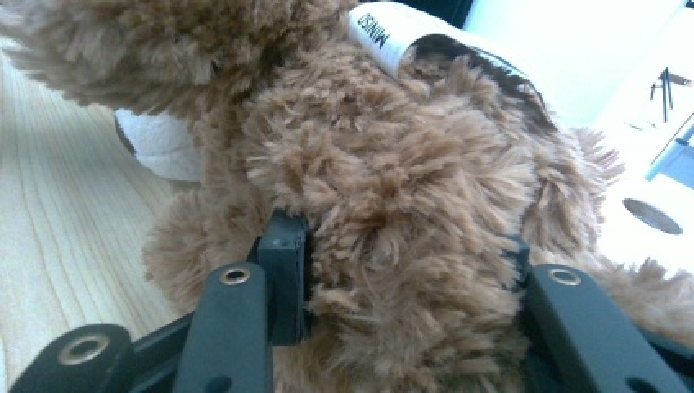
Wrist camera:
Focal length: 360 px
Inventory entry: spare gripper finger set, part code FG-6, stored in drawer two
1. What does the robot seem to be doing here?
Grasping a stuffed toy
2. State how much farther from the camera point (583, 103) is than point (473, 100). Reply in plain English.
The front-to-back separation from point (473, 100) back to point (583, 103) is 51.8 inches.
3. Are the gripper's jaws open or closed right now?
Open, on either side of the toy
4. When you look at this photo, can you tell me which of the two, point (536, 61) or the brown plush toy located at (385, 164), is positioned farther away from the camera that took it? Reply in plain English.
Between point (536, 61) and the brown plush toy located at (385, 164), the more distant from the lens is point (536, 61).
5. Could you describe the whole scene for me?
A fluffy brown plush toy with a white tag fills most of the view, with dark gripper fingers on either side of it. A pale wood-grain surface shows at the left. The background on the right is bright and washed out.
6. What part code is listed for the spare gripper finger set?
FG-6
